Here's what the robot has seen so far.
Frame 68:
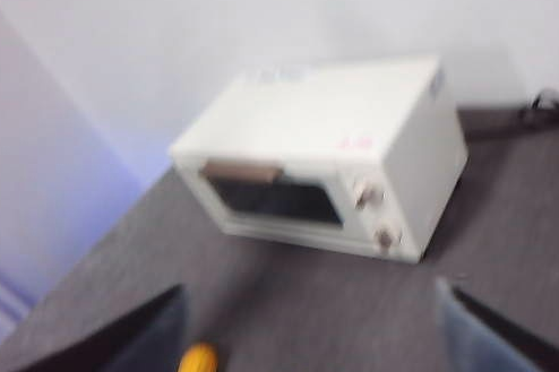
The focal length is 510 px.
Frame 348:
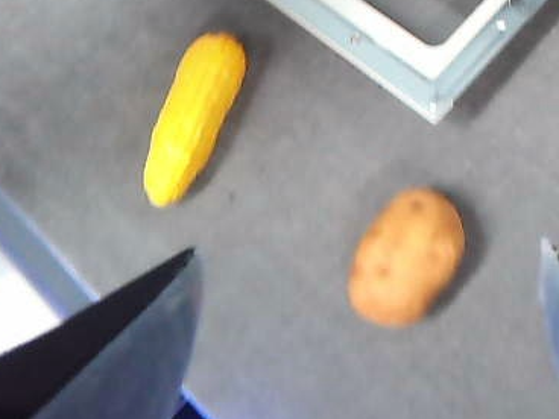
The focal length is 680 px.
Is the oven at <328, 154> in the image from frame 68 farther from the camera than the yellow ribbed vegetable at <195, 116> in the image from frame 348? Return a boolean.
true
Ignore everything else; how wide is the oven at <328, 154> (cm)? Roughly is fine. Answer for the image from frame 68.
27 centimetres
